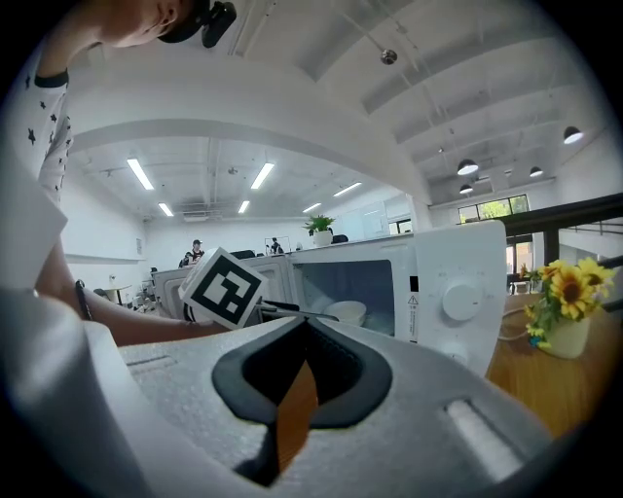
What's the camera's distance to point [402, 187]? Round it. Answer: 119in from the camera.
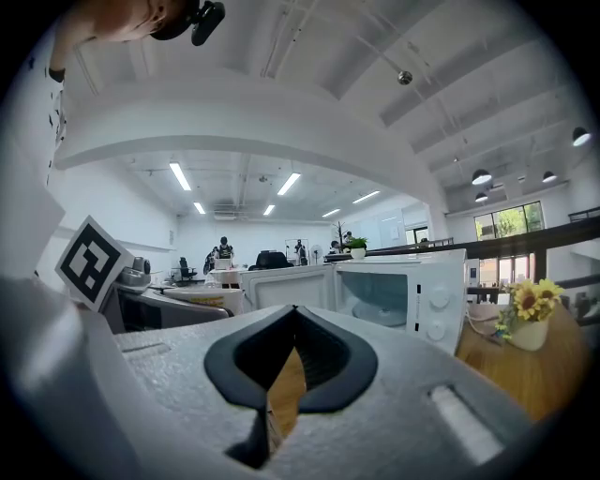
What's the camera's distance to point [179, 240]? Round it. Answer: 187in from the camera.
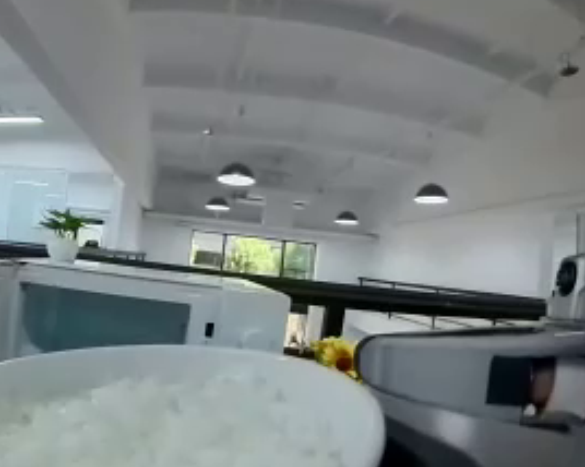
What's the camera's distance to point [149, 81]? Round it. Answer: 159in from the camera.
